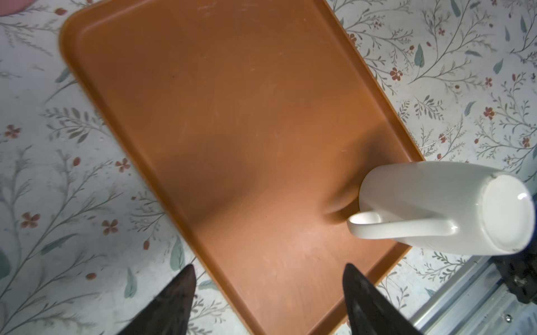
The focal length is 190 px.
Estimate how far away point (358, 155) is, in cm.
22.8
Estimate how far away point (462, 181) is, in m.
0.138
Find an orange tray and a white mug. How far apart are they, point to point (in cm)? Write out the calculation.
Orange tray: at (239, 99), depth ≈ 20.6 cm
White mug: at (452, 207), depth ≈ 13.7 cm
Difference in the image plane ≈ 19.2 cm
Depth difference = 20.6 - 13.7 = 6.9 cm
Distance = √(difference in the image plane² + depth difference²) = √(19.2² + 6.9²) = 20.4 cm
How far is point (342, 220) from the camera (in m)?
0.217
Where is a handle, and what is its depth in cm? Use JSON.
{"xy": [366, 226], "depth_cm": 17.2}
